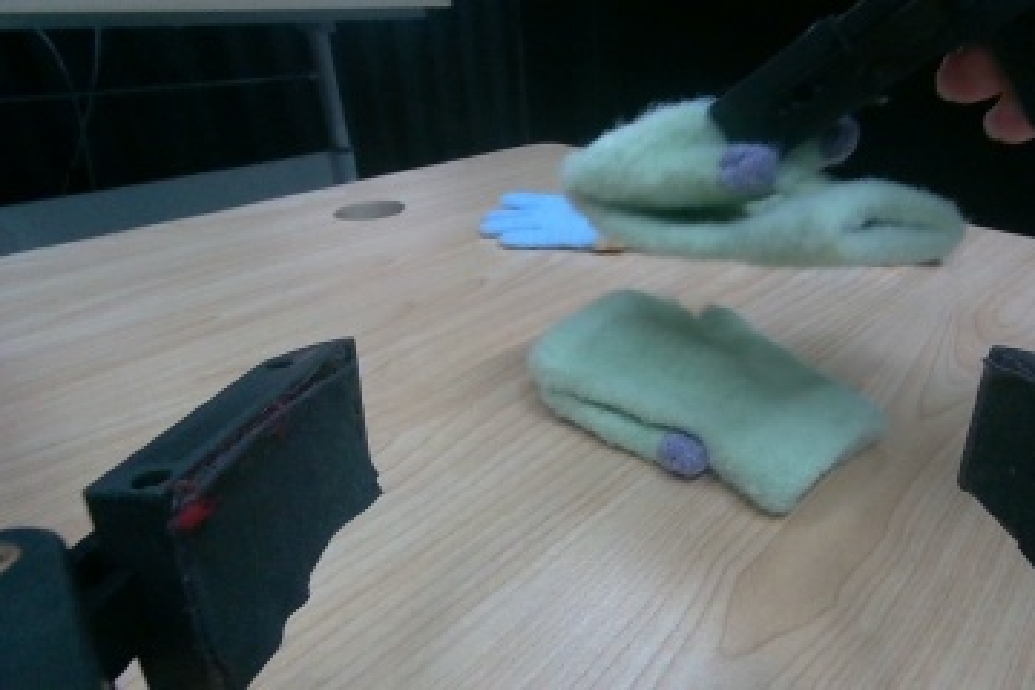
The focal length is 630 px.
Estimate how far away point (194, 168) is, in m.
1.550
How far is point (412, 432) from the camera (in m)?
0.221
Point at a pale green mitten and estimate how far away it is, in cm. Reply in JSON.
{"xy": [662, 378], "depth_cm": 21.2}
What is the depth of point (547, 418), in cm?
22.7
